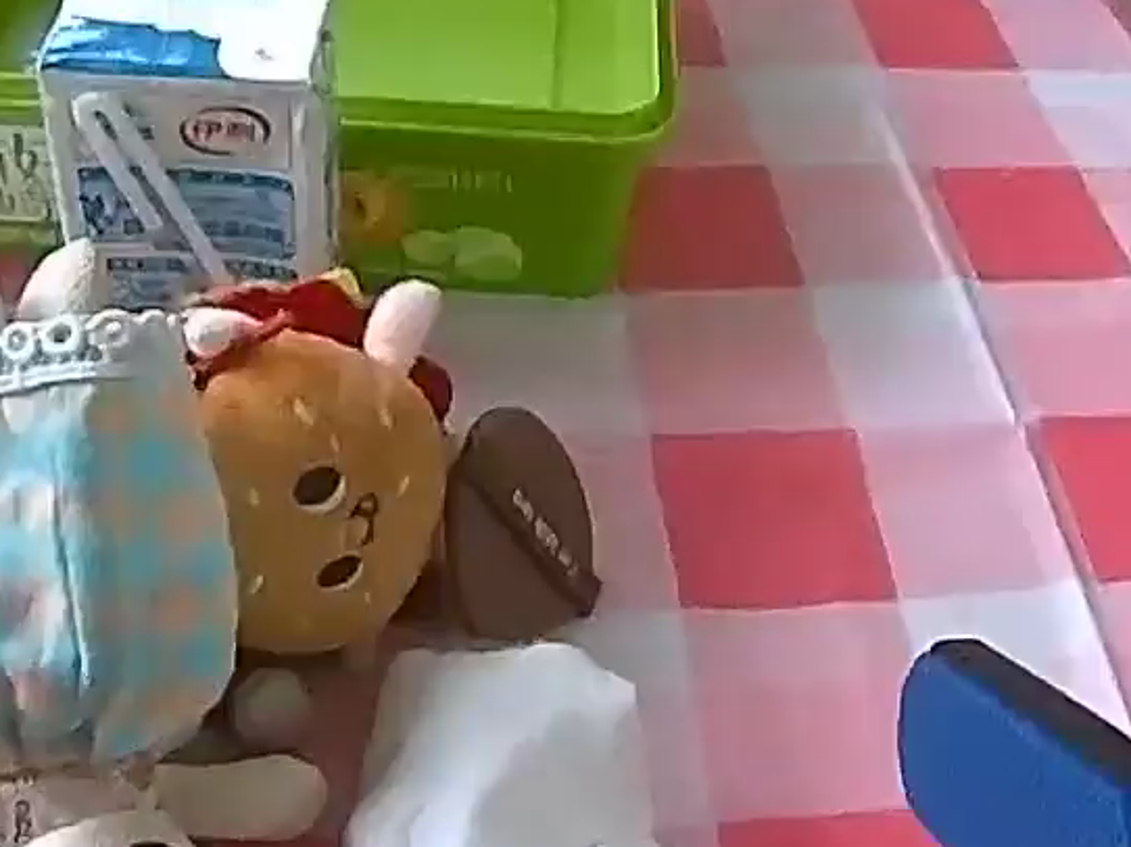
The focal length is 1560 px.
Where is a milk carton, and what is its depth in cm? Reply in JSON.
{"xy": [188, 136], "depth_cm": 35.3}
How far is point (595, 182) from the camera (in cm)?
40.9
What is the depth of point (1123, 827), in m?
0.090
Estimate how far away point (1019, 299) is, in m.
0.439
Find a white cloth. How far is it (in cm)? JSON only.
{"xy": [508, 845], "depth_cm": 26.9}
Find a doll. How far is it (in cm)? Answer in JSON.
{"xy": [49, 574], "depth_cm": 25.8}
